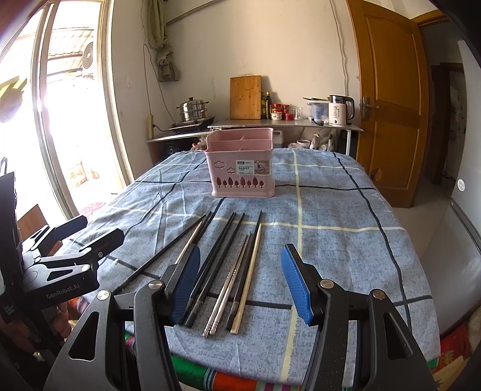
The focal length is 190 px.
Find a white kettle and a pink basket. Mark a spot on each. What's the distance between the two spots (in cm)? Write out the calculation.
White kettle: pixel (338, 102), depth ~ 105.2 cm
Pink basket: pixel (239, 155), depth ~ 37.7 cm
Gap across the image ~ 94.3 cm
Depth gap = 105.2 - 37.7 = 67.5 cm
Distance = sqrt(gap across the image**2 + depth gap**2) = sqrt(94.3**2 + 67.5**2) = 116.0 cm
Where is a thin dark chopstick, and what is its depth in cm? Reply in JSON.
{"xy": [192, 315], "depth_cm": 19.1}
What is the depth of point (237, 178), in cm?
40.9
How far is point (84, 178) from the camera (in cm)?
302.7
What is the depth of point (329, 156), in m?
0.61
